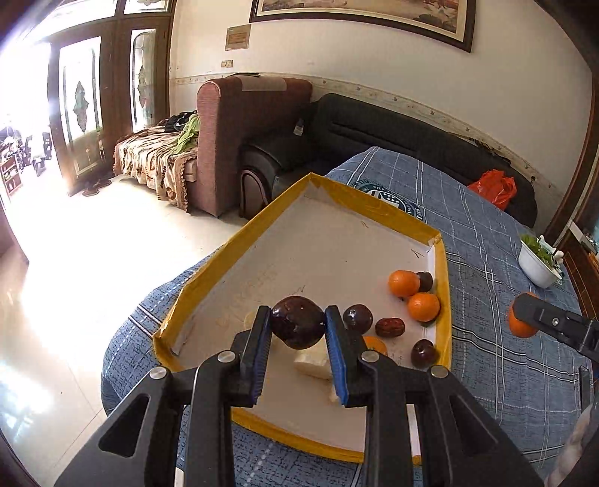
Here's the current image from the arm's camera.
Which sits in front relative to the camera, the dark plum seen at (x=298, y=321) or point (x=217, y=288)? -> dark plum seen at (x=298, y=321)
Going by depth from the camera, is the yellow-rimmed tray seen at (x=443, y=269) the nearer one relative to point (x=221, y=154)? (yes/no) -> yes
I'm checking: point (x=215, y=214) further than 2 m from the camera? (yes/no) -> no
